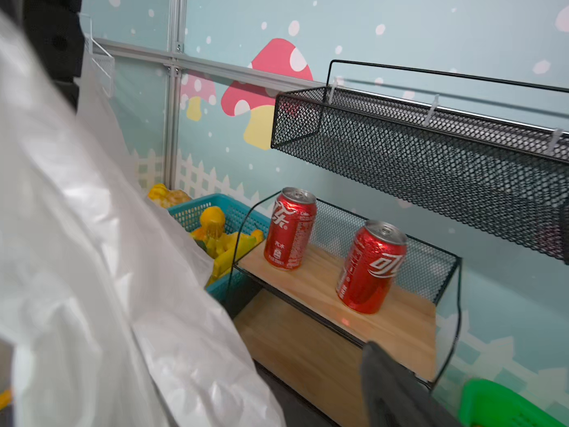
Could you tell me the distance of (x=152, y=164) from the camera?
878 mm

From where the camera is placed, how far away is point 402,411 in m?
0.08

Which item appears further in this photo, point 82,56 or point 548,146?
point 548,146

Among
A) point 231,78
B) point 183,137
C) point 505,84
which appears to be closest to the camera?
point 505,84

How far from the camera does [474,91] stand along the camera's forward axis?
447 mm

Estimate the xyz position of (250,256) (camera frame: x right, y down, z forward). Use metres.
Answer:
(-0.060, 0.067, 0.457)

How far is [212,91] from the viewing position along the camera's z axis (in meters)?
0.75

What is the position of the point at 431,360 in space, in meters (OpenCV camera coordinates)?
(0.179, 0.171, 0.377)

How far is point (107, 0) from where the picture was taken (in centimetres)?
60.0

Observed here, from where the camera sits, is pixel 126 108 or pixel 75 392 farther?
pixel 126 108

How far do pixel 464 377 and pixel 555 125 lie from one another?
39.8cm

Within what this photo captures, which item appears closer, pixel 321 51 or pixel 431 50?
pixel 431 50

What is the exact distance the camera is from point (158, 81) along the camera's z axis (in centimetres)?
78.2

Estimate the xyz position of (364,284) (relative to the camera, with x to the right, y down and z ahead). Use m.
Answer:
(0.102, 0.088, 0.386)

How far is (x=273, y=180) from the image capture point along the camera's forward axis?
27.32 inches

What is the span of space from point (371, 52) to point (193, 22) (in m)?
0.53

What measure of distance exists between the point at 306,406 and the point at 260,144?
522 mm

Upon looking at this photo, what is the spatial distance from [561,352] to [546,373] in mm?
41

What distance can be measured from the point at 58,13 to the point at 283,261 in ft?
1.21

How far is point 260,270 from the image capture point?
1.423 feet

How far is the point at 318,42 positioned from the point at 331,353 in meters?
0.57

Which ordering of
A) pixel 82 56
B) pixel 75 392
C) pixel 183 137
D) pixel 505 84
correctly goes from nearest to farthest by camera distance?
pixel 75 392, pixel 82 56, pixel 505 84, pixel 183 137

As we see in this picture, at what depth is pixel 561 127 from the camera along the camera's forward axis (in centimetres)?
40.8
